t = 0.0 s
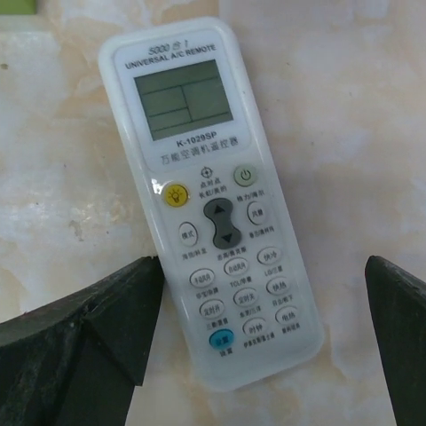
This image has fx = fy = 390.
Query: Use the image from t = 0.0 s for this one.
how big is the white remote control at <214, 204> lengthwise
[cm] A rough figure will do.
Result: Somewhere around 13 cm.
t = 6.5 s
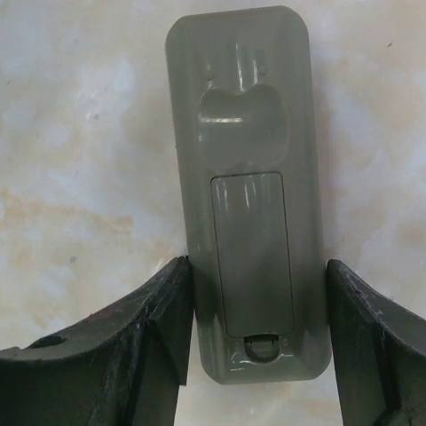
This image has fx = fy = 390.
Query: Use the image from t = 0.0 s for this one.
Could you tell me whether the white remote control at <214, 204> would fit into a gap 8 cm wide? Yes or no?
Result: yes
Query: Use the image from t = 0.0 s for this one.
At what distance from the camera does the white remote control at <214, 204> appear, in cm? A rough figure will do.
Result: It's about 13 cm away.
